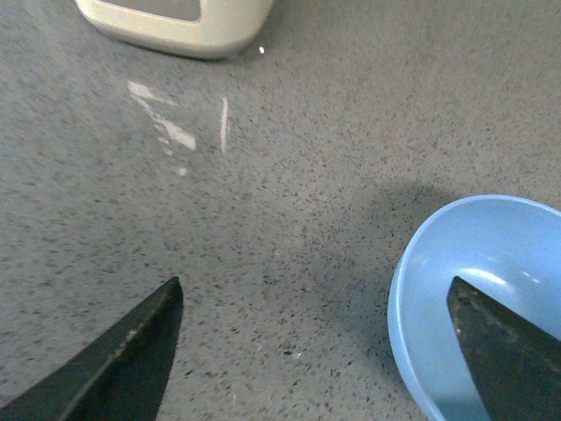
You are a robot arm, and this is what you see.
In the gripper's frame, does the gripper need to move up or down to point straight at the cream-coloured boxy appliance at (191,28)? Up
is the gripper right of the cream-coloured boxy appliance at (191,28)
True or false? True
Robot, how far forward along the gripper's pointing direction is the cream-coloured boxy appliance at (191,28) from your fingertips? 0.209m
